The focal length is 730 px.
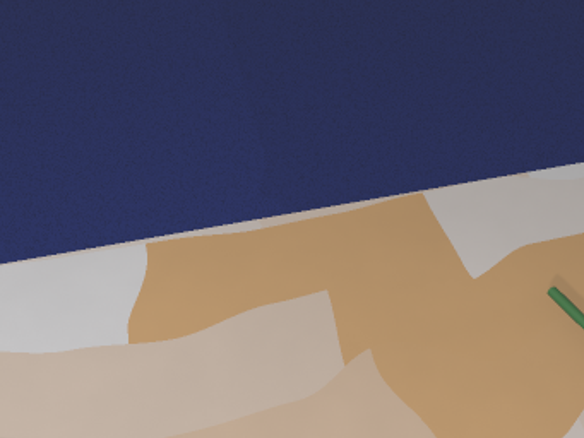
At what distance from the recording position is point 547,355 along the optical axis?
0.330 m

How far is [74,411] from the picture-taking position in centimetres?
31.8

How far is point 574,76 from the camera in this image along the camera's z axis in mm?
1772

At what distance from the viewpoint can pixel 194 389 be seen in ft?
1.062

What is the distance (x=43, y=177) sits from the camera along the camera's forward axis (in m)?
1.553

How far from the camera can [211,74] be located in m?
1.801
